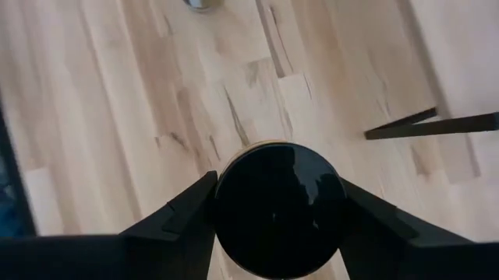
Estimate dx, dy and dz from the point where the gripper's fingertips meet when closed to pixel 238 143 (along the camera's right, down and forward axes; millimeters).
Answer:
(-26, -19, 222)

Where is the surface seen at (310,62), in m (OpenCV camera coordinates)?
(0.078, -0.105, 0.329)

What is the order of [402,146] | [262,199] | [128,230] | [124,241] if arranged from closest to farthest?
[124,241] → [128,230] → [262,199] → [402,146]

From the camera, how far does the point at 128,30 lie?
13.10 inches

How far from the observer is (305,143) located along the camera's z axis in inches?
12.99

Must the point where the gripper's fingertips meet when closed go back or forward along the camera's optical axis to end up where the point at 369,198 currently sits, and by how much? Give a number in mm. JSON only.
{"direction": "back", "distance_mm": 28}

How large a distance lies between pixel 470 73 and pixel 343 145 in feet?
0.531

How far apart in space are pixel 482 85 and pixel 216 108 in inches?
10.23

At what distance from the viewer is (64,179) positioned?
33.5cm

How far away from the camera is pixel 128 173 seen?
334 mm

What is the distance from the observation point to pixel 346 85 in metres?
0.329

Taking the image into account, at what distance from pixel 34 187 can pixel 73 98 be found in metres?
0.131

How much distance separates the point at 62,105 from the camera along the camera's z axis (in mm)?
335

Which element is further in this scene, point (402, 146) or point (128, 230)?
point (402, 146)

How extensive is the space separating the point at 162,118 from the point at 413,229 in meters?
0.317

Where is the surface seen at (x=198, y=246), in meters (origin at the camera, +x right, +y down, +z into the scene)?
(-0.015, 0.031, 0.074)

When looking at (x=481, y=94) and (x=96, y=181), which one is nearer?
(x=481, y=94)

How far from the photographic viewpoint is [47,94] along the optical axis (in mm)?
335

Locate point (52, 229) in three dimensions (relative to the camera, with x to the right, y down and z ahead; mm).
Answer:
(-266, 116, 336)

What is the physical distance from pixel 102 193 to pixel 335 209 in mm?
341

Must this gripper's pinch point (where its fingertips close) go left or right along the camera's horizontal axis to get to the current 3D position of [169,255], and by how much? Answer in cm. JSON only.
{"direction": "left", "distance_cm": 2.8}

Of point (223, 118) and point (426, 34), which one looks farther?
point (223, 118)

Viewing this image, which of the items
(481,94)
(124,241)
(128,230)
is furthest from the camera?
(481,94)

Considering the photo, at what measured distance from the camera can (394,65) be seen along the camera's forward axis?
1.077ft

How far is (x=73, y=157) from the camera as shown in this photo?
335mm

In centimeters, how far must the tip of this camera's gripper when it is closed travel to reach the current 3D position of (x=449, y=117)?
15.8

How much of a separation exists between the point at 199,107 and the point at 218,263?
0.677 feet
